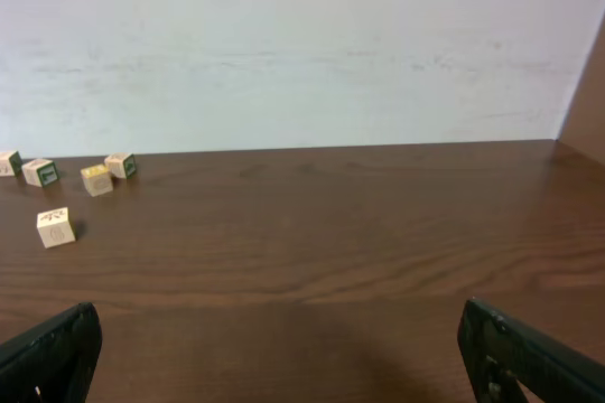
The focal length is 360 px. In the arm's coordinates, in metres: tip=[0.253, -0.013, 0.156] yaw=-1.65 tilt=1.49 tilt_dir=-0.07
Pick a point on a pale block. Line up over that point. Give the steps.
Pale block: pixel (53, 219)
Where the gripper would land: below the picture
Offset right in the picture: about -0.239 m
Offset up in the picture: about 0.254 m
Picture right, in the arm's axes = (cos(yaw), sin(yaw)) = (cos(-1.65), sin(-1.65)) = (-0.079, -0.997)
Picture up, in the arm's axes = (-sin(yaw), cos(yaw)) = (0.997, -0.079)
Move = offset right * picture right + offset up * picture up = -0.239 * (-0.079, -0.997) + 0.254 * (0.997, -0.079) = (0.272, 0.218) m
Target = tip + move = (0.253, -0.013) + (0.272, 0.218) = (0.525, 0.205) m
Distance to move = sqrt(0.272^2 + 0.218^2) = 0.349 m
Lined up to begin with (within 0.02 m)? 0.349 >= 0.02, so no
